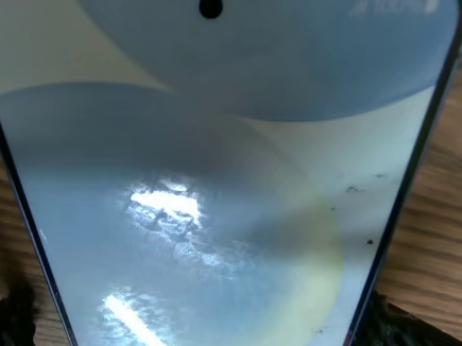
teleop check: sideways distance from claw to the phone?
Right by 3 mm
Could you estimate how far the phone is from the camera?
Around 60 mm
